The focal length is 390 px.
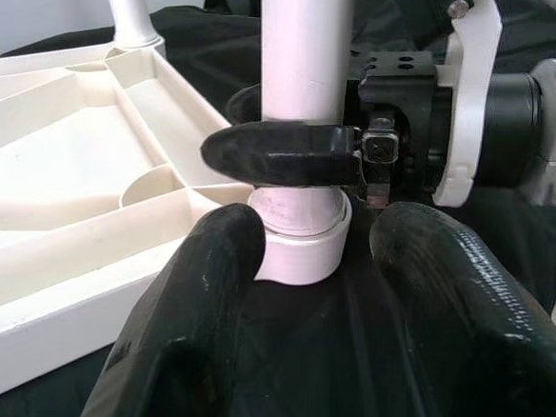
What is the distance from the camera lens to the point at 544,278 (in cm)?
20.2

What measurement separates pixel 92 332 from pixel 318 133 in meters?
0.121

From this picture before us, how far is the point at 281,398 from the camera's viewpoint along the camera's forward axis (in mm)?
150

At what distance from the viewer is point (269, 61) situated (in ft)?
0.463

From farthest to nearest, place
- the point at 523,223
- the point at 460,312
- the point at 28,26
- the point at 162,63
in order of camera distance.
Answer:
the point at 28,26, the point at 162,63, the point at 523,223, the point at 460,312

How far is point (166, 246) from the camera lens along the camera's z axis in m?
0.176

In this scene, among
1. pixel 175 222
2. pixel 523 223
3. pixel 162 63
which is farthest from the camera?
pixel 162 63

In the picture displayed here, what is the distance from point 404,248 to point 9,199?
0.679 feet

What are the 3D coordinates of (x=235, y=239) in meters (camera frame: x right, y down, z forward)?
(-0.009, 0.006, 0.080)

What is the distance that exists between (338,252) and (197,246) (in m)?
0.123

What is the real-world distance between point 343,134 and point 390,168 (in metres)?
0.022

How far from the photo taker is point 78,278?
0.163 m

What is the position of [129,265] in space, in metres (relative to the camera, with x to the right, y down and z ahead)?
(-0.063, 0.024, 0.167)

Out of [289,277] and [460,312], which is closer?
[460,312]

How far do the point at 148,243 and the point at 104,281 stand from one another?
24 millimetres

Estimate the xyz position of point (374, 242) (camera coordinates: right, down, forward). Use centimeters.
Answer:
(2.5, 0.9, 10.0)

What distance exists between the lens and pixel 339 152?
0.434ft

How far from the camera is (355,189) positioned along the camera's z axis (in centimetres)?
15.0

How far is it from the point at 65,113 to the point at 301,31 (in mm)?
236

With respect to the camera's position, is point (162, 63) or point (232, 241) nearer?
point (232, 241)

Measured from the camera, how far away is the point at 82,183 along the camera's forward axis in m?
0.224

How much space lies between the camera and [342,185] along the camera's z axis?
142 millimetres

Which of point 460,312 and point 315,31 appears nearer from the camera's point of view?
point 460,312
